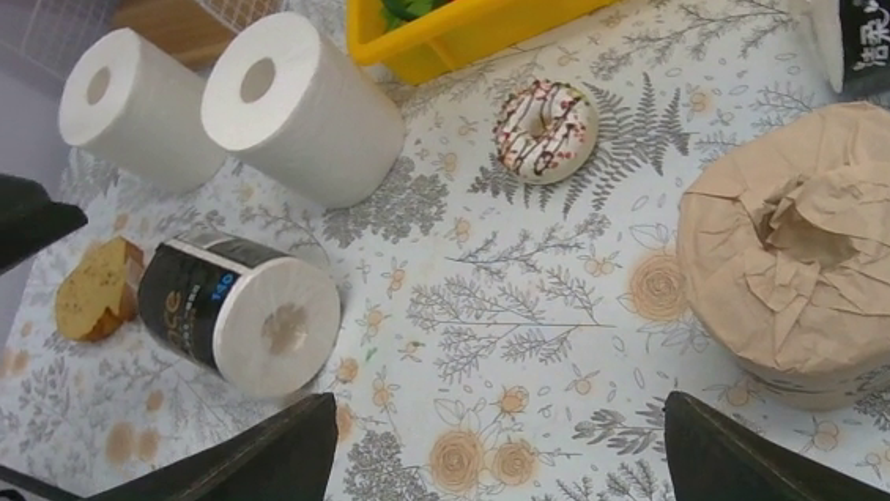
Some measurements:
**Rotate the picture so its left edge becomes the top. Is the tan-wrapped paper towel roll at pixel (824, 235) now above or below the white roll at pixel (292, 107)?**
Below.

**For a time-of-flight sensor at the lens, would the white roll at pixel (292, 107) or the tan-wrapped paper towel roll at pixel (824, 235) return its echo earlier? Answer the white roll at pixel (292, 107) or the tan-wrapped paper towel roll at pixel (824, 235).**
The tan-wrapped paper towel roll.

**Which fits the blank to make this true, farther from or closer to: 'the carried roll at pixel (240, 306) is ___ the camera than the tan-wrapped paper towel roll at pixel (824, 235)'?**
Farther from.

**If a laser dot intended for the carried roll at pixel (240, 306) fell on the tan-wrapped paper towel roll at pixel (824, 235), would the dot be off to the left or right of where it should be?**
Right.

